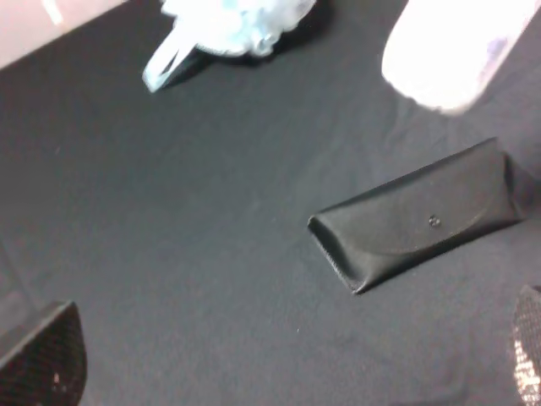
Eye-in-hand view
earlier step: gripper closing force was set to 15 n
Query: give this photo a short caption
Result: black case and bath pouf on dark cloth
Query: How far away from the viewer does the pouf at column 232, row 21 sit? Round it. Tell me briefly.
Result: About 0.48 m from the camera.
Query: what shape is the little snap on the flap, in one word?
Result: round
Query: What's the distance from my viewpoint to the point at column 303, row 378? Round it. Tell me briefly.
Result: Roughly 0.40 m.
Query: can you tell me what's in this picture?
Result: a black snap-closure case lies on a dark cloth, with a pale blue and white bath pouf and a blurry white object near the top edge and parts of the gripper at the bottom corners.
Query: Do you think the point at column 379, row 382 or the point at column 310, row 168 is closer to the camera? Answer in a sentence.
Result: The closer one is the point at column 379, row 382.
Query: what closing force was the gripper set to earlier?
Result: 15 n
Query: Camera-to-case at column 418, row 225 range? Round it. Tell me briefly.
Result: Around 0.42 m.
